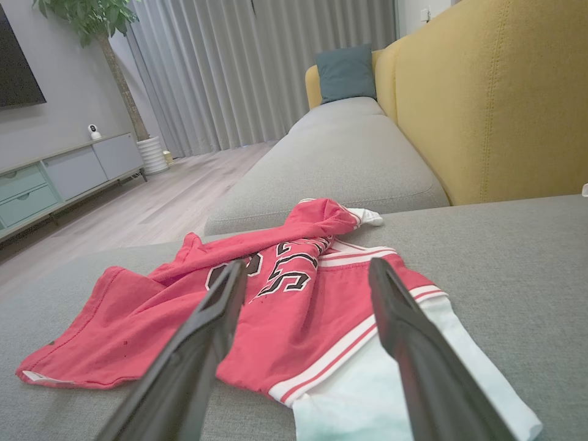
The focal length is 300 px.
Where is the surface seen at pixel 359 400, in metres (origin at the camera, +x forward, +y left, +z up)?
(0.186, -0.042, -0.117)

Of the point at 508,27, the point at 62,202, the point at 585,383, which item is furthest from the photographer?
the point at 62,202

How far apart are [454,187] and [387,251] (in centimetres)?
39.3

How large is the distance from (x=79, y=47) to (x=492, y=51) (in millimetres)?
3799

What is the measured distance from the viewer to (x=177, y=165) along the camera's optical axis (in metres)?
3.685

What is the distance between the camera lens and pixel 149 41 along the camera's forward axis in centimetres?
364.4

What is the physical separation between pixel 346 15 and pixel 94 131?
276.2cm

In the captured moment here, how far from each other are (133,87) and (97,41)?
0.522m

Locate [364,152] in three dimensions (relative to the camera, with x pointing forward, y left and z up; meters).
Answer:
(0.845, -0.194, 0.187)

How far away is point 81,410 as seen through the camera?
0.774 feet

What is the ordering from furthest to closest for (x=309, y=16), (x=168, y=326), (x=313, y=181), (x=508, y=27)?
1. (x=309, y=16)
2. (x=313, y=181)
3. (x=508, y=27)
4. (x=168, y=326)

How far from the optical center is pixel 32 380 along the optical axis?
27.0 centimetres

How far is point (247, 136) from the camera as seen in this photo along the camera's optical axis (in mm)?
3906

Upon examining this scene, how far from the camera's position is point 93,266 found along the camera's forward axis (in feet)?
1.685

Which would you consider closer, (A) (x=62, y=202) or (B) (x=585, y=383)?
(B) (x=585, y=383)

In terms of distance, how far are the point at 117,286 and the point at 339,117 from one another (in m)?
1.460

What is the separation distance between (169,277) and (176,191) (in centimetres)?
233.7

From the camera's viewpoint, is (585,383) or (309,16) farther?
(309,16)

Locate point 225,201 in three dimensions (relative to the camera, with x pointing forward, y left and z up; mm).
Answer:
(761, 171, 45)

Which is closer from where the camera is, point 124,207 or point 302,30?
point 124,207

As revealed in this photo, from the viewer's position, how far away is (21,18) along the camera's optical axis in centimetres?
250.5

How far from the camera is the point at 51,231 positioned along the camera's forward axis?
2.244m

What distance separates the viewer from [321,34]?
3315 mm
